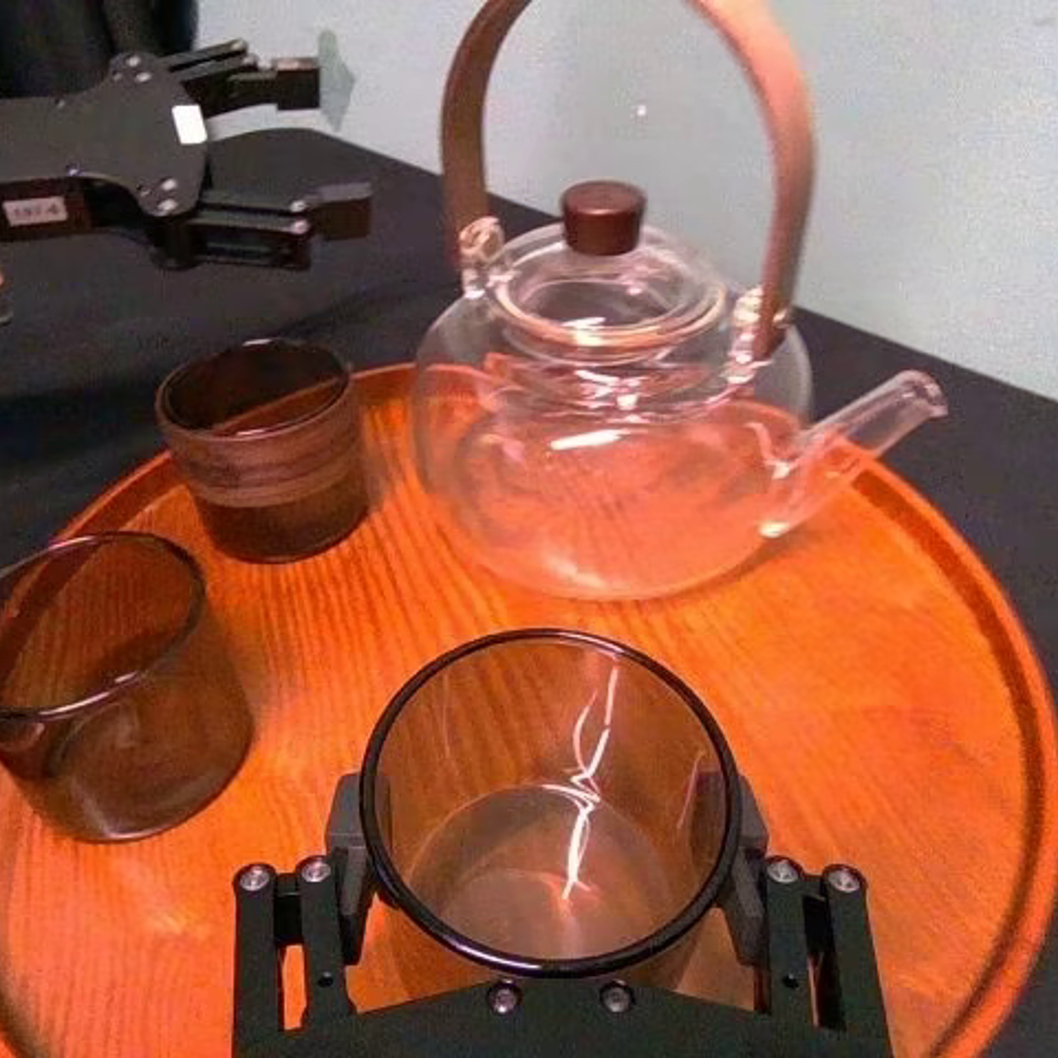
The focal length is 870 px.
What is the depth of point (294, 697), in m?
0.278
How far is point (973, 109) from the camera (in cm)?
37.2
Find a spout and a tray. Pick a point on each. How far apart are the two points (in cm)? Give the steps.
Spout: at (862, 430), depth ≈ 25.7 cm
Tray: at (867, 671), depth ≈ 27.3 cm
Difference in the image plane ≈ 7.4 cm
Depth difference = 27.3 - 25.7 = 1.6 cm
Total distance = sqrt(difference in the image plane^2 + depth difference^2) = sqrt(7.4^2 + 1.6^2) = 7.6 cm
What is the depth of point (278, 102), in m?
0.354
